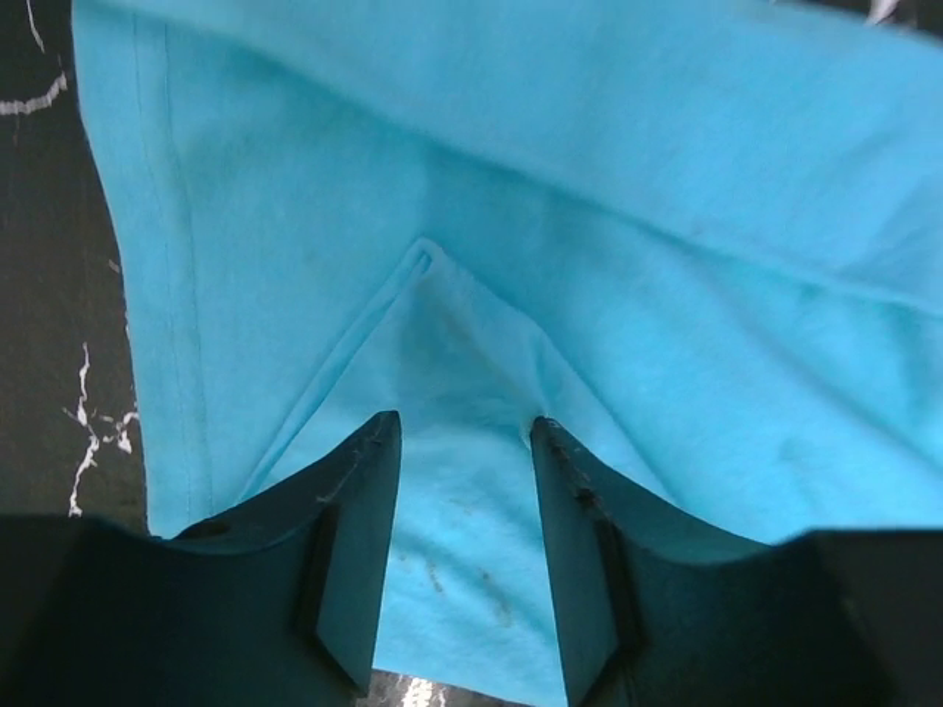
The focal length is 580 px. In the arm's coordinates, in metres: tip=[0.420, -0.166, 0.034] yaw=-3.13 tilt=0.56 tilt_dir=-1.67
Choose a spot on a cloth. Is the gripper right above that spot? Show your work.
Cloth: pixel (646, 224)
Going straight down, the gripper lands at: (462, 406)
Gap right in the image ≈ 0.048 m
Gap up in the image ≈ 0.052 m
Image right, in the arm's axes = (cos(yaw), sin(yaw)) = (cos(-3.13), sin(-3.13)) = (-1.000, -0.012)
Image up, in the arm's axes = (-sin(yaw), cos(yaw)) = (0.012, -1.000)
Move = gap right · image right + gap up · image up = 0.048 · (-1.000, -0.012) + 0.052 · (0.012, -1.000) = (-0.047, -0.053) m
Target = tip + move = (0.420, -0.166) + (-0.047, -0.053) = (0.373, -0.219) m
Distance to move = √((-0.047)² + (-0.053)²) = 0.071 m
Lined up (within 0.02 m)? 0.071 ≥ 0.02, so no
